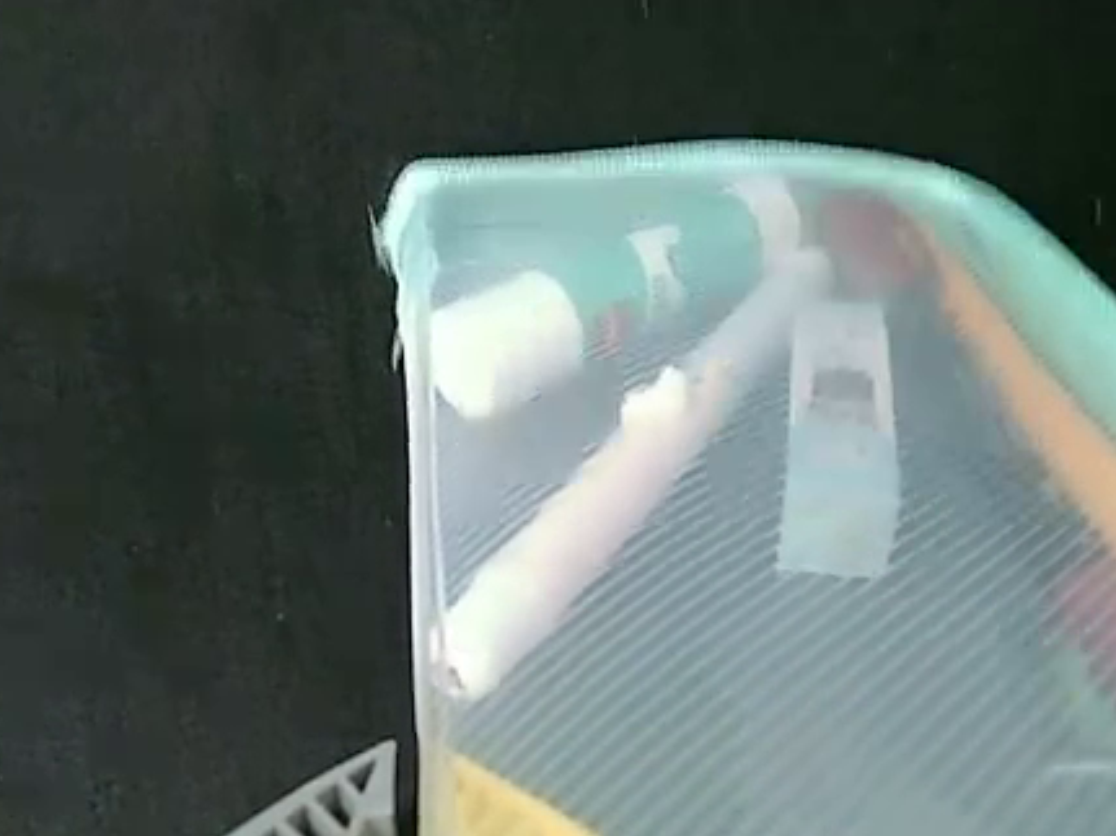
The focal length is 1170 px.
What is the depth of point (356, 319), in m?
0.27
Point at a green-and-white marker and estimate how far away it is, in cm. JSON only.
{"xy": [578, 298], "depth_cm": 24.1}
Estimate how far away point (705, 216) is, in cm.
24.3
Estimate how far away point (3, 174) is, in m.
0.27
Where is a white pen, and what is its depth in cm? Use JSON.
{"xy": [604, 493], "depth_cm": 23.0}
